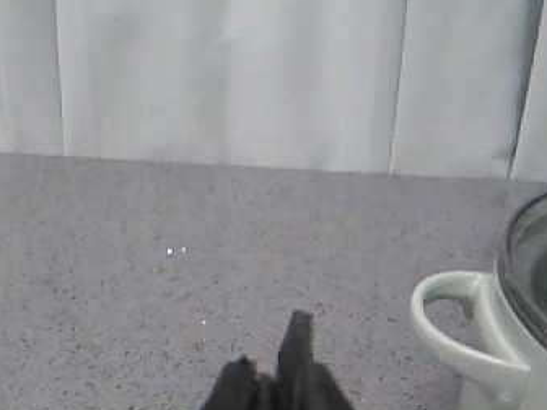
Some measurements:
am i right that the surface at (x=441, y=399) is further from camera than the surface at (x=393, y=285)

nope

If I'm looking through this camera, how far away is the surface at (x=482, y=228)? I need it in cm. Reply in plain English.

Approximately 68.1 cm.

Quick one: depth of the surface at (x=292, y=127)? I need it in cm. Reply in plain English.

About 77.6 cm.

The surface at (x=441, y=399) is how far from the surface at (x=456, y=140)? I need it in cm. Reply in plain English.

That's roughly 34.7 cm.

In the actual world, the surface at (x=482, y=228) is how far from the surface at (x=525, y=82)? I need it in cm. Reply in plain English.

About 15.1 cm.

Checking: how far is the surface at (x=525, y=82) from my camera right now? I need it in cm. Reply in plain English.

Close to 73.4 cm.

